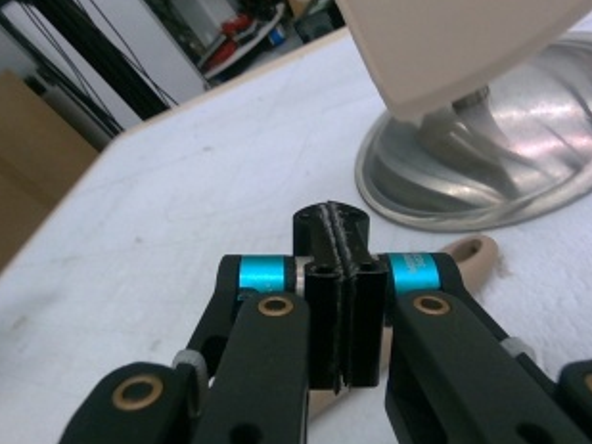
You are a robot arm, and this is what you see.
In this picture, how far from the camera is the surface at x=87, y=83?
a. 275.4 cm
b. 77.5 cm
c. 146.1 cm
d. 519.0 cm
c
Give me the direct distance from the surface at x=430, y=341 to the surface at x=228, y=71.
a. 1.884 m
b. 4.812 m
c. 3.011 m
c
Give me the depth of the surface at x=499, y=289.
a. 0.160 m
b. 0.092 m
a
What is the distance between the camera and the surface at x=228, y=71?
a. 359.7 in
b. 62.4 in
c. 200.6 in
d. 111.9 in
d
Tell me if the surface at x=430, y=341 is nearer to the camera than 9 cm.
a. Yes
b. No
a
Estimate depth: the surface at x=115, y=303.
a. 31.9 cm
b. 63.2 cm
a
